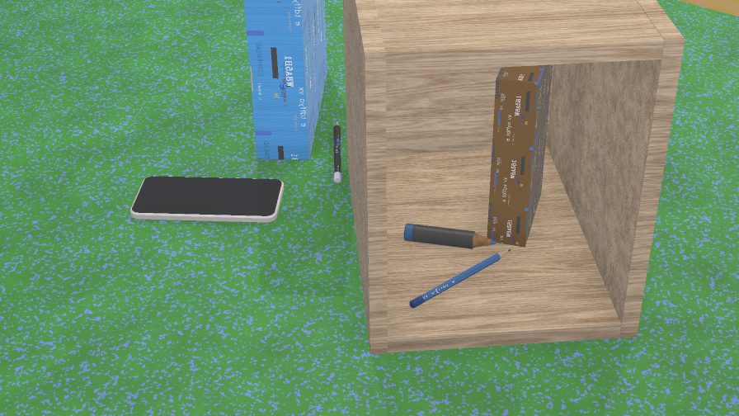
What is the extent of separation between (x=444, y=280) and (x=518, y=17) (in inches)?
10.98

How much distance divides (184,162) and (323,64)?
236 millimetres

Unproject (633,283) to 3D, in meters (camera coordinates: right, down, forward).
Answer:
(0.226, 0.065, 0.931)

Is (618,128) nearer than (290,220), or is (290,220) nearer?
(618,128)

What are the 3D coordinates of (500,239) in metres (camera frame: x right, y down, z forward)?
(0.127, 0.031, 1.057)

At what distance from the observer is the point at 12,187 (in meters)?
1.18

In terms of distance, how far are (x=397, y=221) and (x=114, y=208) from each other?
303mm

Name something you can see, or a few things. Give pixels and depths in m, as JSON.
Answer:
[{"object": "marker", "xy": [444, 236], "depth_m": 1.047}, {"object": "box", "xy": [518, 151], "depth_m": 0.997}, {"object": "phone", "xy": [208, 199], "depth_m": 1.144}, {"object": "pencil", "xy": [457, 279], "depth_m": 1.004}]

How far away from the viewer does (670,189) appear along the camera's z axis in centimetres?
116.2

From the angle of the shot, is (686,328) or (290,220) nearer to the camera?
(686,328)

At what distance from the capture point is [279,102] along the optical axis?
118.2 centimetres

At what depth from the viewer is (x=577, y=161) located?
1078 millimetres

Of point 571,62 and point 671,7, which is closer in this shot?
point 571,62

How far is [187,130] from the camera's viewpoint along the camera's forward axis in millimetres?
1282

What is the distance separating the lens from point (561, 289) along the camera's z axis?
1000 mm

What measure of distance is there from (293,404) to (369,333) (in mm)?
97

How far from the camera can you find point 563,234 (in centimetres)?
107.2

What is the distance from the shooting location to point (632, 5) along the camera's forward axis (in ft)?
2.81
